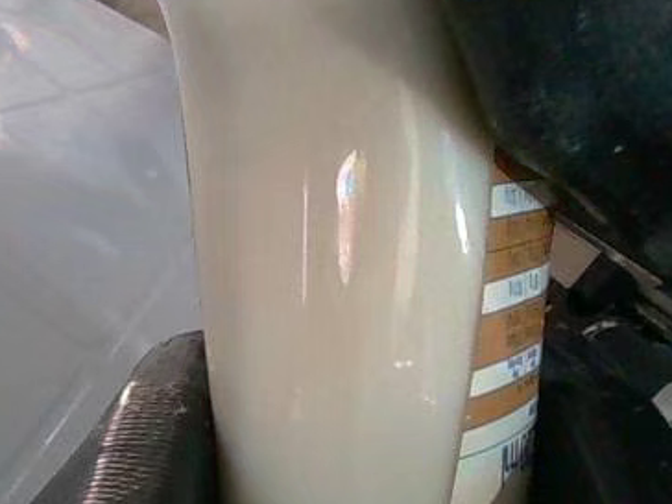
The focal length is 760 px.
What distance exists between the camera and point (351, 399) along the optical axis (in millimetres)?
62

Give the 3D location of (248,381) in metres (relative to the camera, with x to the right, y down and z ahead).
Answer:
(-0.008, 0.011, 0.064)

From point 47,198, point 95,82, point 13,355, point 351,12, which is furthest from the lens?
point 95,82

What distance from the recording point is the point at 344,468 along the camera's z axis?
63 mm

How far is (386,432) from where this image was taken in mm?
63

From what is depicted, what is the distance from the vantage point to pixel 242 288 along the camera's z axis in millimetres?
64

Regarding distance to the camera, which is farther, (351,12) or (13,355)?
(13,355)

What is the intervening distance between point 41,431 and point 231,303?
0.160 metres

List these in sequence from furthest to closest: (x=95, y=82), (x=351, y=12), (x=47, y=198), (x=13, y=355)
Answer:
(x=95, y=82), (x=47, y=198), (x=13, y=355), (x=351, y=12)

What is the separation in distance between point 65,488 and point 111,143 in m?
0.390

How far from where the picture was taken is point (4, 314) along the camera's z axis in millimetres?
234

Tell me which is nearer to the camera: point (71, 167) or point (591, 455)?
point (591, 455)

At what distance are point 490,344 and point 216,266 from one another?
2.5cm

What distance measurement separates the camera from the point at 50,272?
27.2cm

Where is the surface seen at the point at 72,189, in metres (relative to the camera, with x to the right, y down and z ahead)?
(-0.122, -0.029, 0.345)

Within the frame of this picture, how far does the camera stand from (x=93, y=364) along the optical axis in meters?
0.239

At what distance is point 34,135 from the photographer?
1.208 feet

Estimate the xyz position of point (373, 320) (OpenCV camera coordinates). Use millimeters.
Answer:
(3, 6, 61)

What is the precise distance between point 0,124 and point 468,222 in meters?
0.346

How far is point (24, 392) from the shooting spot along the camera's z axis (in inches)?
8.22

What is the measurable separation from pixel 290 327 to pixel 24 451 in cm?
15.6
